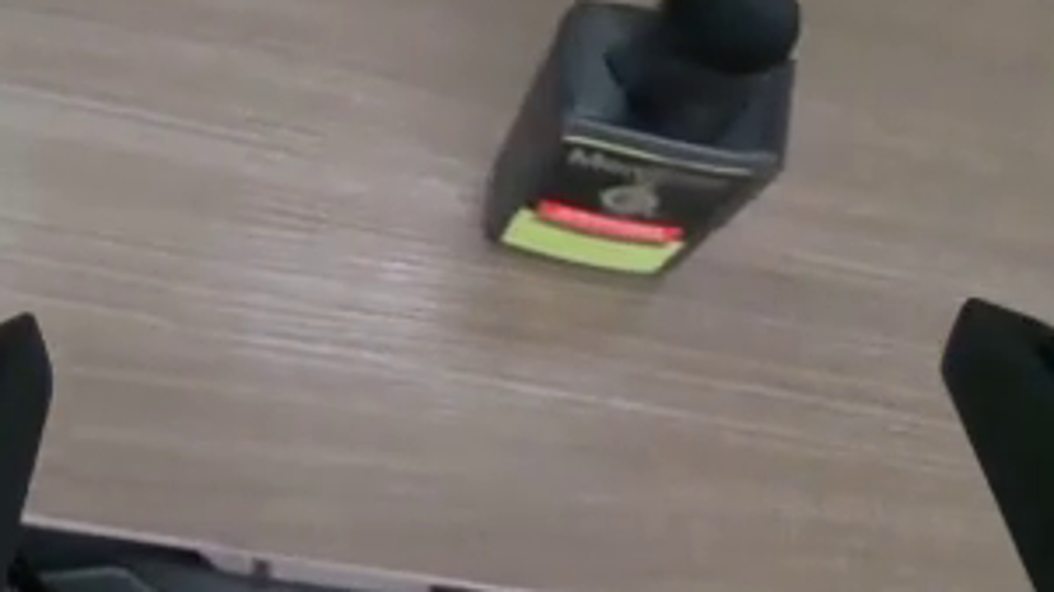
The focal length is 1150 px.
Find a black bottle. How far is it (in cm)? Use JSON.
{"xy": [642, 148], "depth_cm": 29.7}
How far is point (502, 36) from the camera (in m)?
0.40
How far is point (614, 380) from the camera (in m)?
0.39
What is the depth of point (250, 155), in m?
0.38
